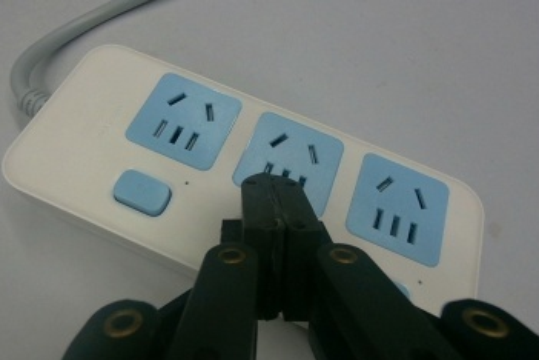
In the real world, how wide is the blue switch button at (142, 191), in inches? 0.5 inches
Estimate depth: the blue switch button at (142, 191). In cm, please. 11.1 centimeters
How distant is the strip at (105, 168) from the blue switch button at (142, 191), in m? 0.016 meters
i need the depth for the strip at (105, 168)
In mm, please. 114 millimeters
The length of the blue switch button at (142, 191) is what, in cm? 1.9 centimeters
